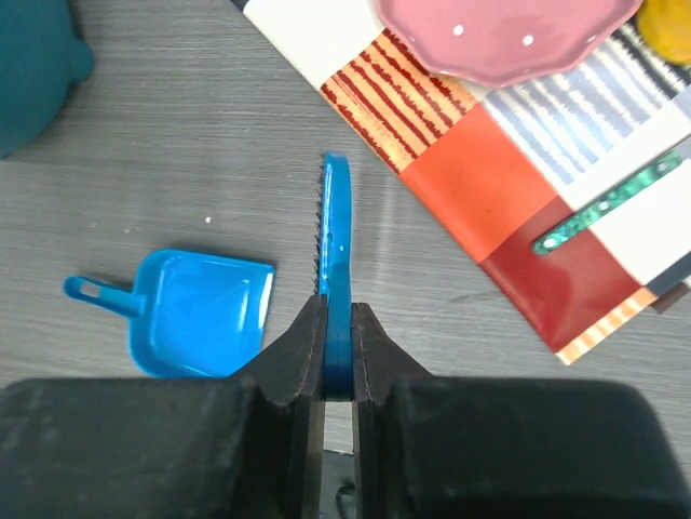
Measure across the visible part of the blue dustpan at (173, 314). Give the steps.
Real span: about 16.1 cm
Endpoints: (88, 302), (264, 327)
Span in the image = sqrt((264 - 88)^2 + (327 - 302)^2) = 178 px
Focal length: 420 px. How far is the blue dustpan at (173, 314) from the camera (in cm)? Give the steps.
Depth = focal length * real span / span in the image = 420 * 16.1 / 178 = 38.0 cm
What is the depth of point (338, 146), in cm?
34.2
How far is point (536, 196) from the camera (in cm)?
31.8
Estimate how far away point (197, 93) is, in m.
0.356
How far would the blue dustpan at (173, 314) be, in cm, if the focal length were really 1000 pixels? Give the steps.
Depth = focal length * real span / span in the image = 1000 * 16.1 / 178 = 90.4 cm
